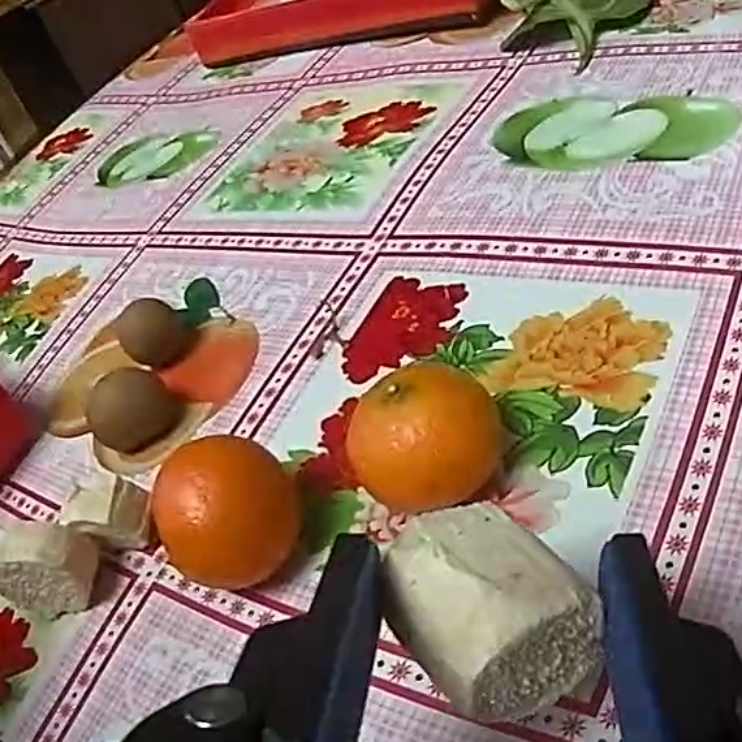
* **breadth of the beige chunk:** 26 mm
